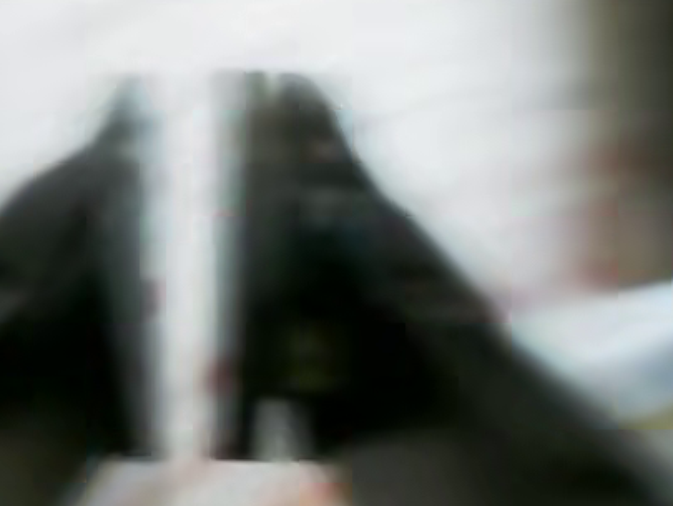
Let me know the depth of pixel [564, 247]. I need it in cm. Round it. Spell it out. twenty-one centimetres
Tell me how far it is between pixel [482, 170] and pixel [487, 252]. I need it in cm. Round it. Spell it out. two centimetres
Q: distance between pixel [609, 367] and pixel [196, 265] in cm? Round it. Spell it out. ten centimetres
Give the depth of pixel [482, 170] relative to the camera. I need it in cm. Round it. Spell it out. twenty centimetres
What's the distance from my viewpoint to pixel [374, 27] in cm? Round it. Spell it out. twenty centimetres
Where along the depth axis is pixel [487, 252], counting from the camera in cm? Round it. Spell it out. twenty-one centimetres
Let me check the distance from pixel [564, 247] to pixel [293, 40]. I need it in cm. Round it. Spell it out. eight centimetres
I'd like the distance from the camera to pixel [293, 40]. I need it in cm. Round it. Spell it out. twenty centimetres
